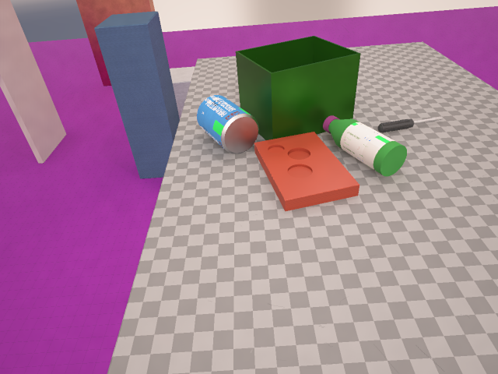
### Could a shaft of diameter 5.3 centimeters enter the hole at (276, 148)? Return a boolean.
false

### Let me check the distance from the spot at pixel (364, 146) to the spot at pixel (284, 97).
15.4 centimeters

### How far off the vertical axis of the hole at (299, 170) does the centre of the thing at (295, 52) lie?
21.0 centimeters

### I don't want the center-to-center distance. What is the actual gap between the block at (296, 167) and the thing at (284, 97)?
0.5 centimeters

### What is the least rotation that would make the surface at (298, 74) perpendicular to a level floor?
0 degrees

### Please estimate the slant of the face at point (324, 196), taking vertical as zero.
1 degree

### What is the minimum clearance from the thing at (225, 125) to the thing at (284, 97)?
1.9 centimeters

